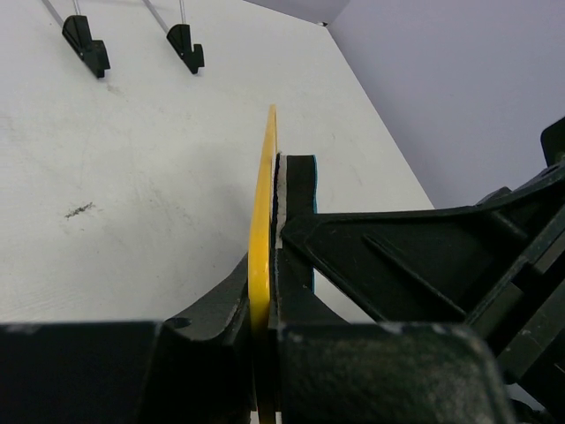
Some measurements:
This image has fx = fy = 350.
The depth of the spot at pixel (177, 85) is 48.0 cm.
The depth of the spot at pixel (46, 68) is 37.4 cm.
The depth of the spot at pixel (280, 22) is 75.1 cm.
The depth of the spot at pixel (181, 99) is 47.2 cm.
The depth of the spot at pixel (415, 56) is 80.6 cm.
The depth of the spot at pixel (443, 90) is 77.8 cm.
